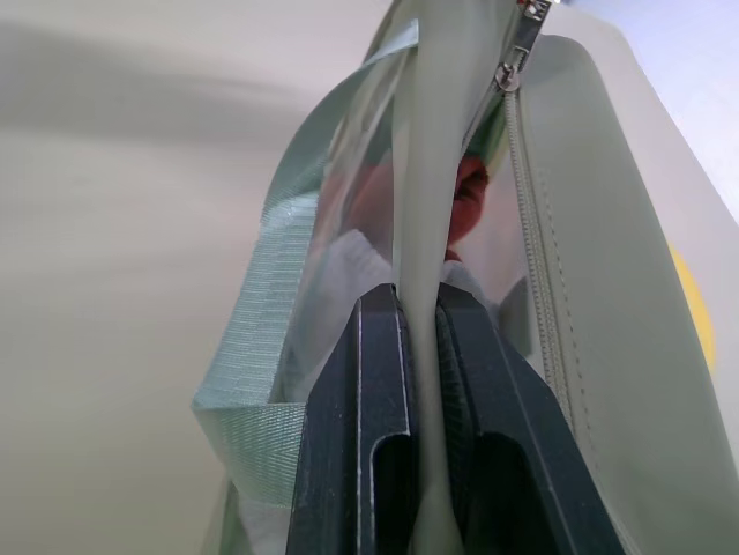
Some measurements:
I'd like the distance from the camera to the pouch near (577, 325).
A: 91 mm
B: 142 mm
A
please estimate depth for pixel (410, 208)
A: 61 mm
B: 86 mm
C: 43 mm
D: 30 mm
B
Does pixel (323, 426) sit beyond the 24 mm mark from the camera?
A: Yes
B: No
A
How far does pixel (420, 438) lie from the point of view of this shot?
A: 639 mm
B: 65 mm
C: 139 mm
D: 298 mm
B
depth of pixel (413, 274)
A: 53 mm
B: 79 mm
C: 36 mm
B
